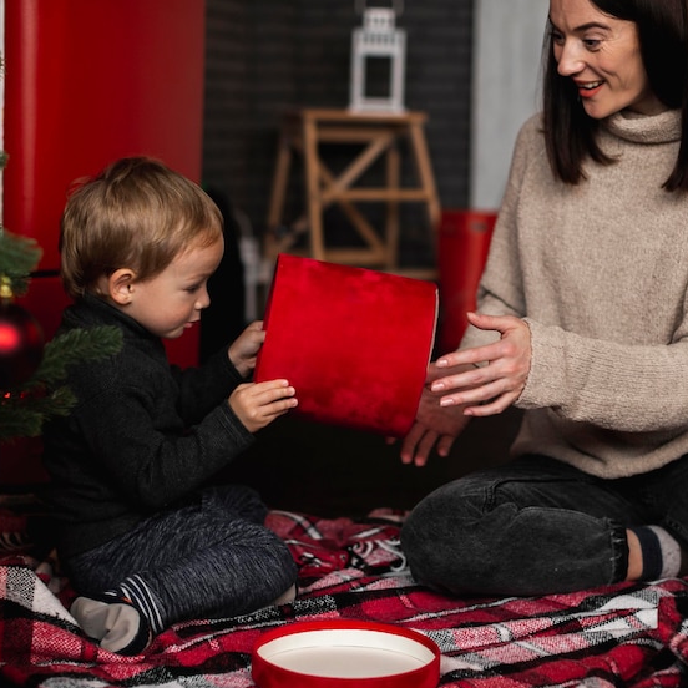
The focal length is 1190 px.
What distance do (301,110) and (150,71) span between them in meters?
2.65

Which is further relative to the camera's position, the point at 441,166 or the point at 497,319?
the point at 441,166

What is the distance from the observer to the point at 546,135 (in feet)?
5.71

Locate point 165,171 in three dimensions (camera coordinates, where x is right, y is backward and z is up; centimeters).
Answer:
(-23, -156, 23)

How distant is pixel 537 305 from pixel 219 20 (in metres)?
3.37

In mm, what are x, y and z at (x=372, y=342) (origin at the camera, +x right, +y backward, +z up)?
(34, -1442, 2)

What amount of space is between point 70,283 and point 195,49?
926 mm

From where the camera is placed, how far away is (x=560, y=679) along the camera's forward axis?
130cm

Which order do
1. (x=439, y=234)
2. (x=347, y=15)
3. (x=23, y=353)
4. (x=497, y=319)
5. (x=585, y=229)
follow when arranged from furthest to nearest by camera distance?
(x=347, y=15) > (x=439, y=234) > (x=585, y=229) > (x=497, y=319) > (x=23, y=353)

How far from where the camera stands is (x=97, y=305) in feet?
5.02

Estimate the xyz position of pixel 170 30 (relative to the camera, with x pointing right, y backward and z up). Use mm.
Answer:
(-325, -2220, 585)

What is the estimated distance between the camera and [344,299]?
144cm

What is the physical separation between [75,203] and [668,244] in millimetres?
796

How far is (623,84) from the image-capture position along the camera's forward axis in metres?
1.61

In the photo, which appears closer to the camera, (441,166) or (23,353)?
(23,353)

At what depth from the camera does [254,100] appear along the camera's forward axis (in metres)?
5.05

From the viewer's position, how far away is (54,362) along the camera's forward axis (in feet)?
3.97

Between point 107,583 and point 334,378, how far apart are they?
39 centimetres

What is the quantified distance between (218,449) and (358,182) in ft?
12.3

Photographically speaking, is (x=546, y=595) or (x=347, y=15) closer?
(x=546, y=595)

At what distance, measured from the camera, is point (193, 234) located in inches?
59.7

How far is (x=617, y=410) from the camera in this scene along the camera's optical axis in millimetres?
1498

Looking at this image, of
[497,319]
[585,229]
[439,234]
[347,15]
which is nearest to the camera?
[497,319]
